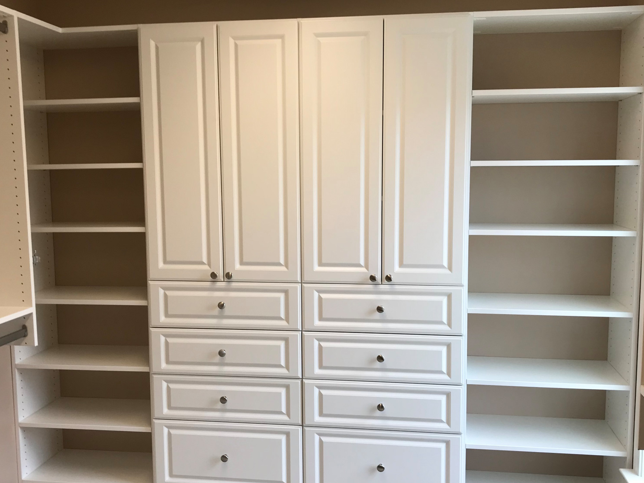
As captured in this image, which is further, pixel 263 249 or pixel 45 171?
pixel 45 171

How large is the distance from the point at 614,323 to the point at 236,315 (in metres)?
1.62

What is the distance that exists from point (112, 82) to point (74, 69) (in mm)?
193

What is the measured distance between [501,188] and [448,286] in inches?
24.6

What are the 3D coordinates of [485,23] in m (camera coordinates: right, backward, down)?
(0.65, -2.48, -0.87)

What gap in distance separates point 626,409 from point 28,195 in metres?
2.56

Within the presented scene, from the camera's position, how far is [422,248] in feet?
7.86

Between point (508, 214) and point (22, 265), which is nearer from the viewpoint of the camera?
point (22, 265)

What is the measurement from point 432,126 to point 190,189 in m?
1.00

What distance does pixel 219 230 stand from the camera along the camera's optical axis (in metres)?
2.50

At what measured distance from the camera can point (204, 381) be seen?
2.58 m

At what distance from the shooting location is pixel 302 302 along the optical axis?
97.8 inches

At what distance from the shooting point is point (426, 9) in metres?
2.73

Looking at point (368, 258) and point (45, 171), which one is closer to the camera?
point (368, 258)

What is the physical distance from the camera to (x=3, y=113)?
227 cm

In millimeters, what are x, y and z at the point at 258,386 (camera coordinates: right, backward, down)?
(-264, -2541, 606)

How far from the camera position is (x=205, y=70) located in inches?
97.2

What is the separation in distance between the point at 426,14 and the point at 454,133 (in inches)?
19.4

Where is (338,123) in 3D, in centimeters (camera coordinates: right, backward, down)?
(7, -241, -46)

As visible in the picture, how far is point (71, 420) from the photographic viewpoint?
2.75 metres

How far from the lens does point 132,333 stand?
3.03 meters
